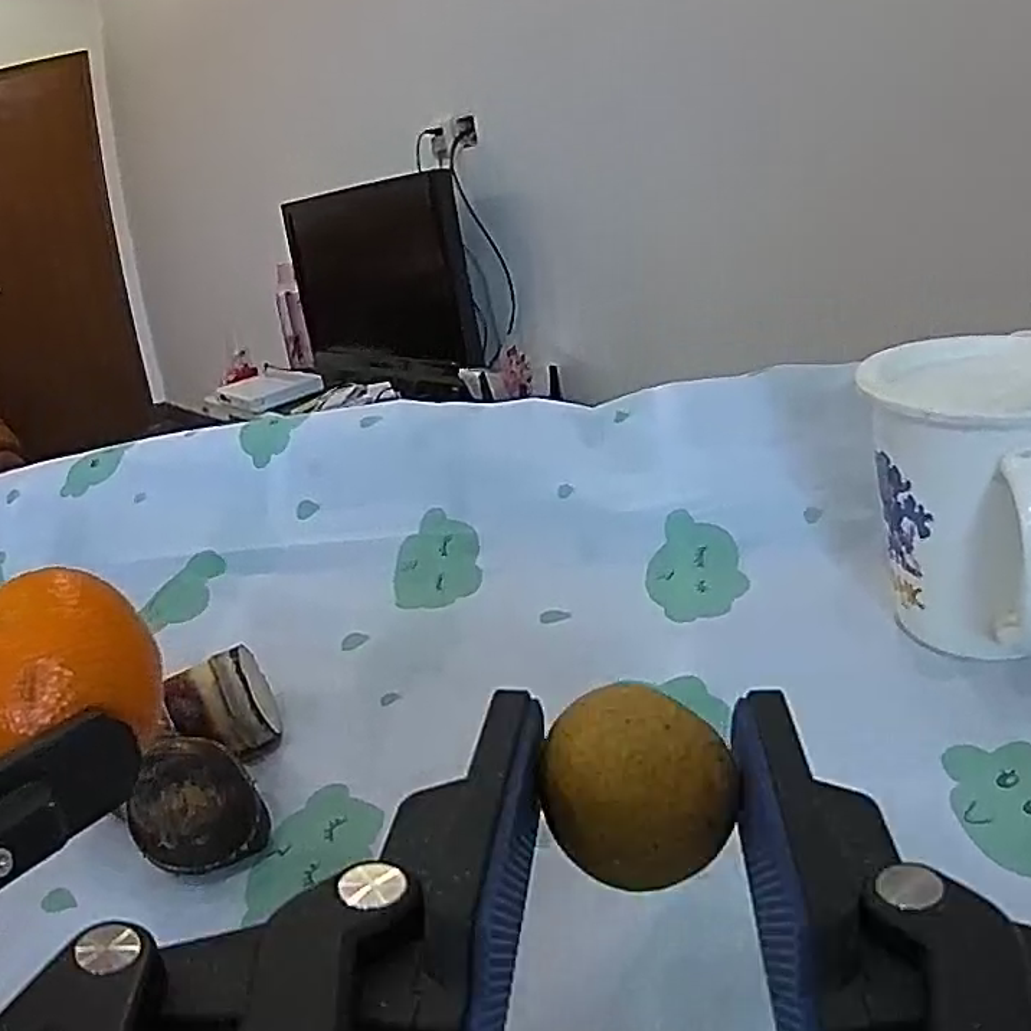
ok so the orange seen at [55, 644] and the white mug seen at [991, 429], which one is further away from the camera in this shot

The white mug is more distant.

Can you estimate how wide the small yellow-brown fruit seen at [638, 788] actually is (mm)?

I'd say 26 millimetres.

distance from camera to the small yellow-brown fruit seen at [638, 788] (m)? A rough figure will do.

It's roughly 0.10 metres from the lens.

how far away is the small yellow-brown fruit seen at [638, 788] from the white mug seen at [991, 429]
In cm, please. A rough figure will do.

It's about 19 centimetres.

